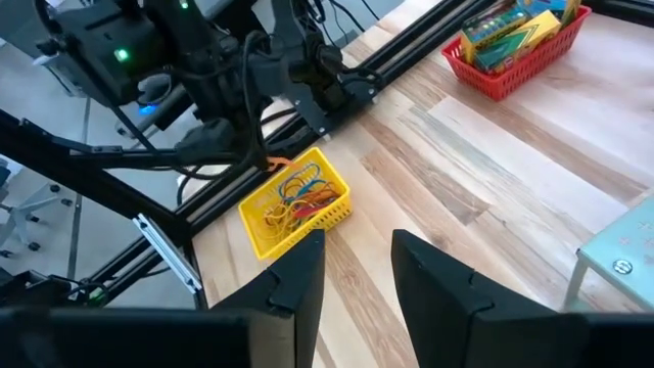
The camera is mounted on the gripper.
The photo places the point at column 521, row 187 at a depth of 40 cm.
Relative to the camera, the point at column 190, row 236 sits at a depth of 60 cm.
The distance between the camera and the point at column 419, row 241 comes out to 9 cm.
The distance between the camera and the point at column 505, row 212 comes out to 39 cm.
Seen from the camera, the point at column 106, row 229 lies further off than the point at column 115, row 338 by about 231 cm.
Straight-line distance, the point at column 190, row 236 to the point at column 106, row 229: 220 cm.
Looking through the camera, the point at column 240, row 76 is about 35 cm away.
